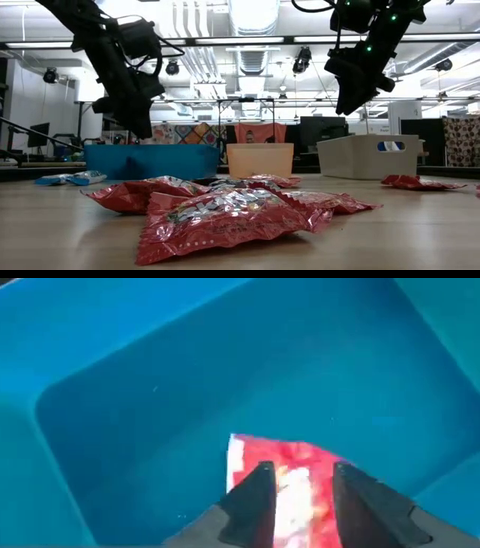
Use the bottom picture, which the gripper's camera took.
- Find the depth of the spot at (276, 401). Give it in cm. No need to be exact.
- 20 cm
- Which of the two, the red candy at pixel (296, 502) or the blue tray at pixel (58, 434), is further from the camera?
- The blue tray
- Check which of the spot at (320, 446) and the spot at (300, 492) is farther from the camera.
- The spot at (320, 446)
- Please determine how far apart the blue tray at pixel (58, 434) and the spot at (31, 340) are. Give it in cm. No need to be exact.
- 5 cm
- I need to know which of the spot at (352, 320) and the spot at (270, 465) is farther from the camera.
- The spot at (352, 320)
